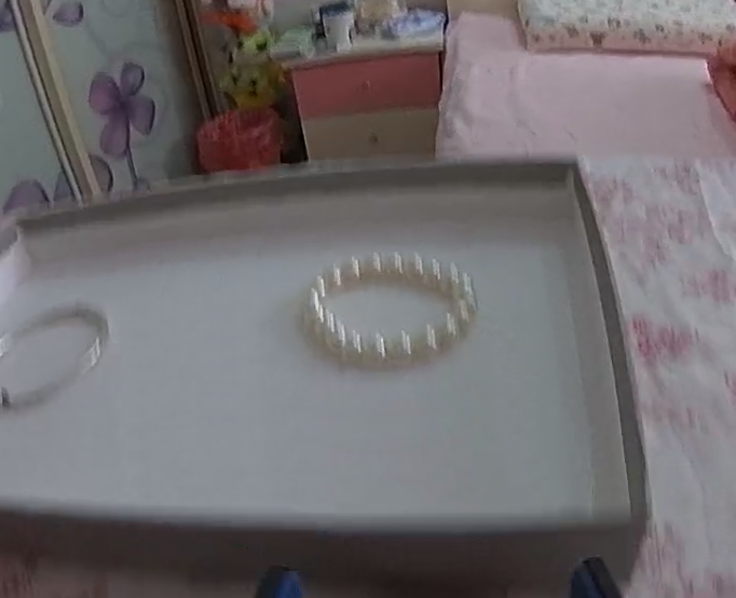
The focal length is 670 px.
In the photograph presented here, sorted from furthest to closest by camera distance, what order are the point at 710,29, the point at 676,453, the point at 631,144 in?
the point at 710,29 → the point at 631,144 → the point at 676,453

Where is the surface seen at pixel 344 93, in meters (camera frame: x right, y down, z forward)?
(-0.077, -0.614, 1.922)

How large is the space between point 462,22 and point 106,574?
1990 millimetres

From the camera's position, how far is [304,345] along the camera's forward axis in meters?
0.266

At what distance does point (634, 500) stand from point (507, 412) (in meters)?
0.073

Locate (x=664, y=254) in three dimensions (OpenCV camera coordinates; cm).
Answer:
(13.6, -2.4, 28.8)

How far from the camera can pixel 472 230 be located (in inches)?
12.38

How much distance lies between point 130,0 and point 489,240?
6.234ft

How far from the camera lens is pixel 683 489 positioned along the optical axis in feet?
0.595

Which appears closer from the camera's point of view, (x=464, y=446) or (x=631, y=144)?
(x=464, y=446)

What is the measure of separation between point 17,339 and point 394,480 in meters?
0.226

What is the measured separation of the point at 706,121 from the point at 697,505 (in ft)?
3.993

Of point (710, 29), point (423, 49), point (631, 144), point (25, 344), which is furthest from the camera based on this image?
point (423, 49)

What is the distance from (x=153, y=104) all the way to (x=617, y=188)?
189.0 cm

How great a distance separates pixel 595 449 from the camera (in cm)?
19.6

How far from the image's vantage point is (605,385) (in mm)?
207

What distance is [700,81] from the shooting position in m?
1.350

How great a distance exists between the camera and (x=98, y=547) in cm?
18.0

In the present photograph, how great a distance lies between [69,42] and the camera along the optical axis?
4.959 feet

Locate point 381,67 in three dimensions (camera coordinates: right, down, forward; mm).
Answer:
(27, -674, 1856)

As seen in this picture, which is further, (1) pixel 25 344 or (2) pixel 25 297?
(2) pixel 25 297

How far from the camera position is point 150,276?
0.336 metres

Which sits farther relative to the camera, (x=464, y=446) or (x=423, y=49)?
(x=423, y=49)
